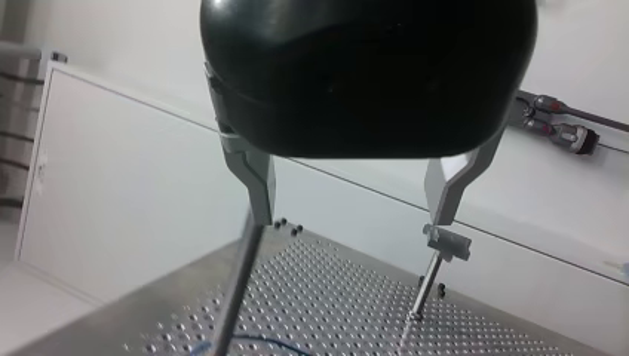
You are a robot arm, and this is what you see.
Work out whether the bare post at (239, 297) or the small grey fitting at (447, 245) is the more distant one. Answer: small grey fitting
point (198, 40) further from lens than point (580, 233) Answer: Yes.
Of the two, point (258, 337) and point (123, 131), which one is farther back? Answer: point (123, 131)
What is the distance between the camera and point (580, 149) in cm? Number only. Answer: 117.2
